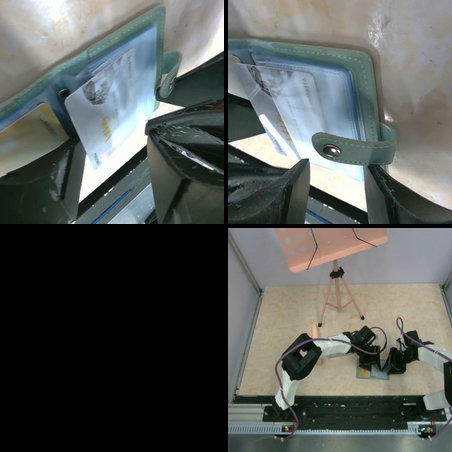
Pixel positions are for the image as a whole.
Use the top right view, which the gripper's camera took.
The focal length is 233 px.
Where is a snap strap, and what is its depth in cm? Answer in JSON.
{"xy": [353, 149], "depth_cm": 11.4}
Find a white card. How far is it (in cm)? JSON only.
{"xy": [286, 107], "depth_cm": 14.0}
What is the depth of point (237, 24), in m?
0.14
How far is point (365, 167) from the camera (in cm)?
14.0
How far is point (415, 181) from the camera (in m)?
0.14
